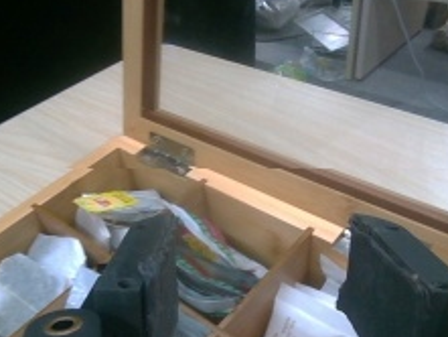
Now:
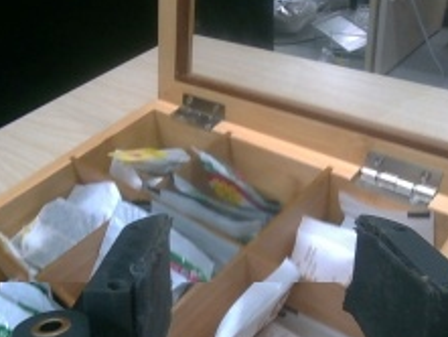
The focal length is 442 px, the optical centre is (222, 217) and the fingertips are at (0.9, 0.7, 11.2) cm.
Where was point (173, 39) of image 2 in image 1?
[139, 60]
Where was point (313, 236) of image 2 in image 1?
[291, 306]
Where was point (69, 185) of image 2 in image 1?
[32, 235]
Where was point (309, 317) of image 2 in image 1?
out of view
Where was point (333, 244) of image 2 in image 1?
[312, 318]
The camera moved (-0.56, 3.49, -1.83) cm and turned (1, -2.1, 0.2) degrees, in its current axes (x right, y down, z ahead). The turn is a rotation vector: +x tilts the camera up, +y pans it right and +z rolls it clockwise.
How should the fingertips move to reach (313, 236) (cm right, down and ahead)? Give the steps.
Same point in image 1: (291, 306)
Lens distortion: small
Without the rotation = (291, 306) rotated by (-1, 2.1, -0.2) degrees = (308, 314)
Parallax in y = 314 - 236 = 78 px
Pixels from centre = 314 - 217 = 97 px
Depth = (focal length * move down - pixels from centre * move ahead) / parallax = (442 * 3.49 - 97 * (-1.83)) / 78 = (1542.58 - (-177.51)) / 78 = 1720.09 / 78 = 22.1 cm
Right of the camera = (x - centre x) * depth / focal length = (313 - 222) * 22.1 / 442 = 4.6 cm
Down from the camera = (y - centre y) * depth / focal length = (236 - 217) * 22.1 / 442 = 1.0 cm
From the fingertips = (right, down, depth) - fingertips = (4.6, 1.0, 22.1) - (0.9, 0.7, 11.2) = (3.7, 0.3, 10.9) cm
Between the fingers? no
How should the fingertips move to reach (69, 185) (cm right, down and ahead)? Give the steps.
Same point in image 1: (32, 235)
Lens distortion: small
Without the rotation = (32, 235) rotated by (-1, 2.1, -0.2) degrees = (51, 243)
Parallax in y = 243 - 185 = 58 px
Pixels from centre = 243 - 217 = 26 px
Depth = (focal length * move down - pixels from centre * move ahead) / parallax = (442 * 3.49 - 26 * (-1.83)) / 58 = (1542.58 - (-47.58)) / 58 = 1590.16 / 58 = 27.4 cm
Right of the camera = (x - centre x) * depth / focal length = (69 - 222) * 27.4 / 442 = -9.5 cm
Down from the camera = (y - centre y) * depth / focal length = (185 - 217) * 27.4 / 442 = -2.0 cm
From the fingertips = (right, down, depth) - fingertips = (-9.5, -2.0, 27.4) - (0.9, 0.7, 11.2) = (-10.4, -2.7, 16.2) cm
Between the fingers? no
